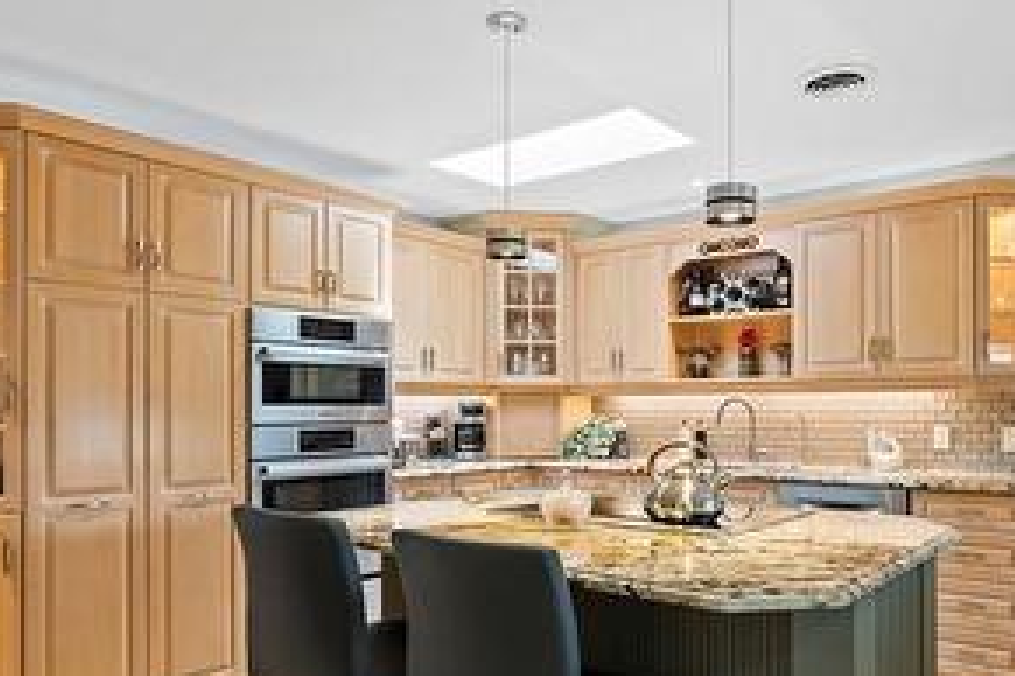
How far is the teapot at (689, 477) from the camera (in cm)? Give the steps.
Endpoints: (694, 429), (694, 526)
Actual span ≈ 28.0 cm
Apparent span = 526 - 429 = 97 px
Focal length ≈ 820 px
Distance = focal length × actual span / apparent span = 820 × 28.0 / 97 = 236.7 cm
